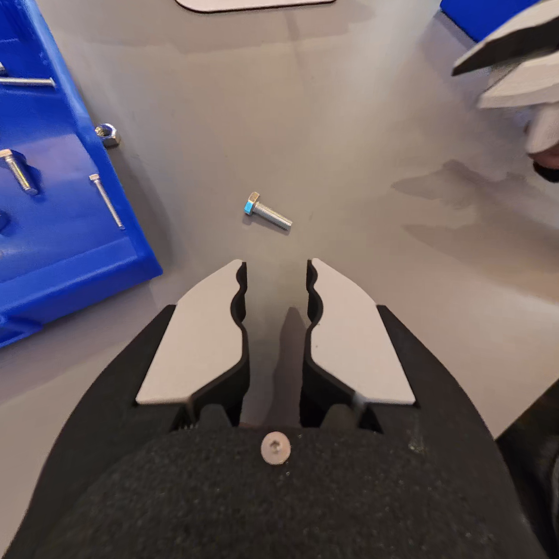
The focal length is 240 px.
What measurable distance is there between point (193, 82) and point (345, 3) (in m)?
0.277

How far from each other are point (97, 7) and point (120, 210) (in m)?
0.325

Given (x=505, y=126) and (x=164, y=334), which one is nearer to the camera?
(x=164, y=334)

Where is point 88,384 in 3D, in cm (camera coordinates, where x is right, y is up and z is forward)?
(-10.9, -6.0, 13.8)

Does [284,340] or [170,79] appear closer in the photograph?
[284,340]

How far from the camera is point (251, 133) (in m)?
0.225

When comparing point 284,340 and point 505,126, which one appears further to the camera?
point 505,126

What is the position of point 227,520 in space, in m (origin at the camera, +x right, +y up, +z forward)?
(-0.009, -0.040, 0.040)

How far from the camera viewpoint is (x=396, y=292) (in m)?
0.189

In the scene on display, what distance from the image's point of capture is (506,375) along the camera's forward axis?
17.8 centimetres

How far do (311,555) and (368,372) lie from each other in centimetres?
4.1

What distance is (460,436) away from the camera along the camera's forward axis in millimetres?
54

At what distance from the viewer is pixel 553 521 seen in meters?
0.186

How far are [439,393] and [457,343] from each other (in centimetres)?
15.0

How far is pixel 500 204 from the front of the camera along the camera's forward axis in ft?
0.789

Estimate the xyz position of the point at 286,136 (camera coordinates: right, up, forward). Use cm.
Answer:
(0.7, 13.6, 23.1)

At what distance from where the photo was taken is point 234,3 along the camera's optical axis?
29.0 centimetres

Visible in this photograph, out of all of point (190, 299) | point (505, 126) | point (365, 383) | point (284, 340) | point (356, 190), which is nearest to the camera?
point (365, 383)

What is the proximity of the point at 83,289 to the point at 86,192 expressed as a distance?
4.15 inches

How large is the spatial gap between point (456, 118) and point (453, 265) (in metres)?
0.198

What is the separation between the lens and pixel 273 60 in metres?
0.268

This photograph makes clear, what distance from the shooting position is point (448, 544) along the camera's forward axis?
1.49 inches

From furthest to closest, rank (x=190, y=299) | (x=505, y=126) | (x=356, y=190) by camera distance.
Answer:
(x=505, y=126), (x=356, y=190), (x=190, y=299)
